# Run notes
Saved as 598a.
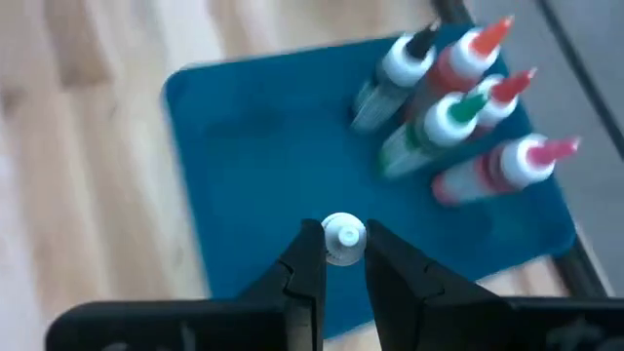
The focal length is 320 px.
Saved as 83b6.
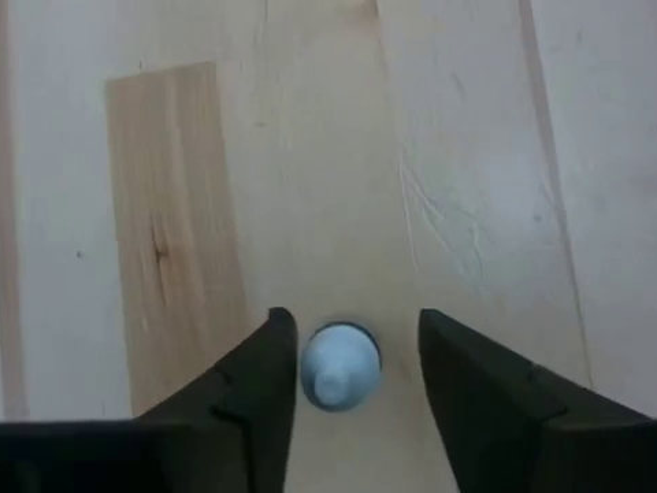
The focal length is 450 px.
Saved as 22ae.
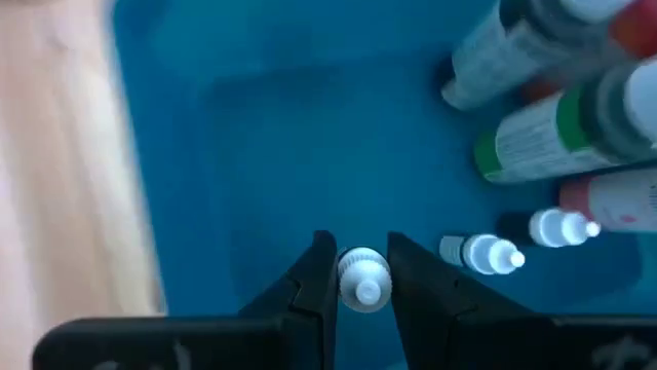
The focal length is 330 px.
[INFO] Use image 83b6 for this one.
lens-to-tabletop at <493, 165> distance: 12.8 cm
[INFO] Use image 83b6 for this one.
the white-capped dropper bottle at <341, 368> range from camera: 8.5 cm
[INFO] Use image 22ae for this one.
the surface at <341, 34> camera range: 15.9 cm
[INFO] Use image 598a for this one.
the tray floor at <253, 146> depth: 26.3 cm
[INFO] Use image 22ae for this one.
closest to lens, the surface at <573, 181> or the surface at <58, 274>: the surface at <58, 274>
